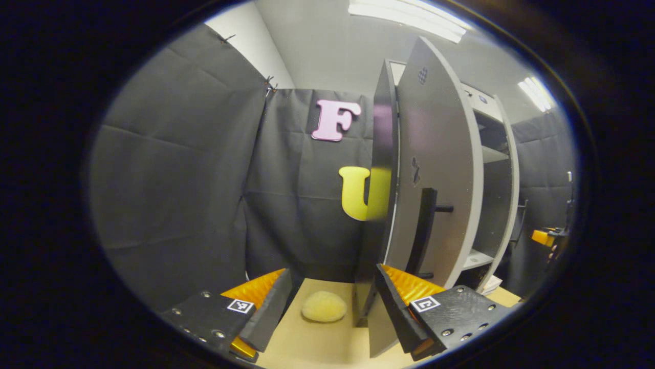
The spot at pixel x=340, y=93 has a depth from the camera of 101.0 cm.
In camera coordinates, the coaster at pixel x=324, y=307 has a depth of 56.9 cm.
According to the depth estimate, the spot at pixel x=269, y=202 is 86.5 cm from the camera.
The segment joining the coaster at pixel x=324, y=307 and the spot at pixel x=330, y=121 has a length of 118.1 cm.
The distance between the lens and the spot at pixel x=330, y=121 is 97.1 cm.
